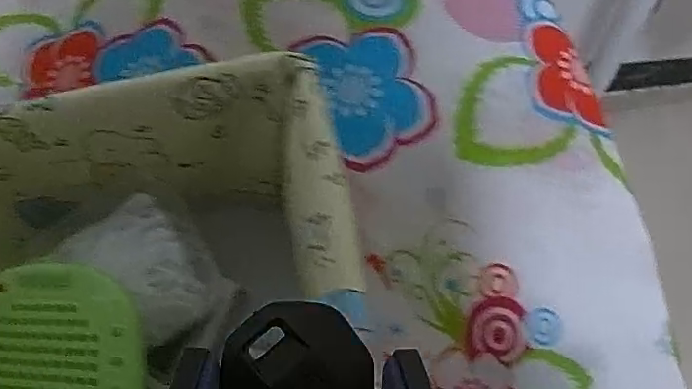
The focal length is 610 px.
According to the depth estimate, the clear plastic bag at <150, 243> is 215 millimetres from the camera.
